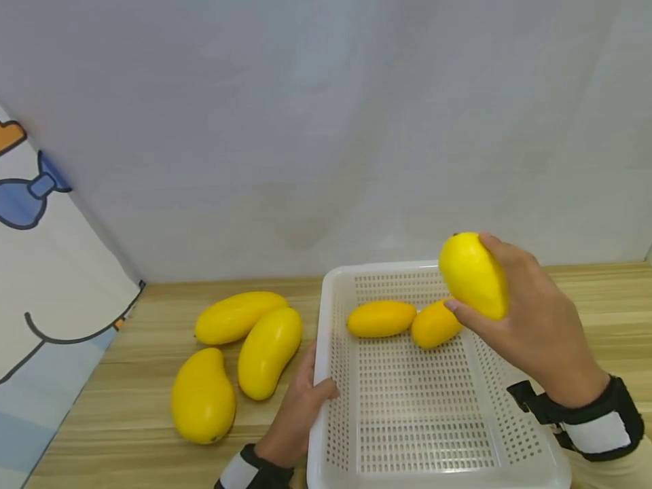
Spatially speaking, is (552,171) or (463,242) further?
(552,171)

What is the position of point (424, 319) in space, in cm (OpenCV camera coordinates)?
(16.2, 13.6, 55.2)

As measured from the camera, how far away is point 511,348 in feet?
0.976

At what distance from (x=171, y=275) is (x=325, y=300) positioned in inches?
14.92

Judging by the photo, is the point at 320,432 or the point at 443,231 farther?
the point at 443,231

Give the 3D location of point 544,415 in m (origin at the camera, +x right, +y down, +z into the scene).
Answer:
(0.201, 0.175, 0.297)

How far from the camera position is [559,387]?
277 mm

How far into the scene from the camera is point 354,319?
55.3 cm

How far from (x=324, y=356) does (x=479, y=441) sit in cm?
24.2

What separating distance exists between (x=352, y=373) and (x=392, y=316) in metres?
0.114

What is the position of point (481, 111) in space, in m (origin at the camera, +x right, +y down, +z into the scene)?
(0.226, -0.214, 0.480)

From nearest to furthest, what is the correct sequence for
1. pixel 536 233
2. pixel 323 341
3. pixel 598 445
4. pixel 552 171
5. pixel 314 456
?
pixel 598 445 → pixel 314 456 → pixel 323 341 → pixel 552 171 → pixel 536 233

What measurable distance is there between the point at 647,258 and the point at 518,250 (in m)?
0.501

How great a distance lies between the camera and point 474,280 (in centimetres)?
33.1

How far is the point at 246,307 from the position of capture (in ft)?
1.987

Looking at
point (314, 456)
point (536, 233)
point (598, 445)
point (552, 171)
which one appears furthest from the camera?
point (536, 233)

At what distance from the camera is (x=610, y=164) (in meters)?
0.504

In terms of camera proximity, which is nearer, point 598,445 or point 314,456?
point 598,445

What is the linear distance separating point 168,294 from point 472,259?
615mm

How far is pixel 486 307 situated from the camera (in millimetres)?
325

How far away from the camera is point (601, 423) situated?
10.21 inches

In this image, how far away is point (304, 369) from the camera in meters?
0.450

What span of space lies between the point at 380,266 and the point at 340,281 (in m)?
0.072
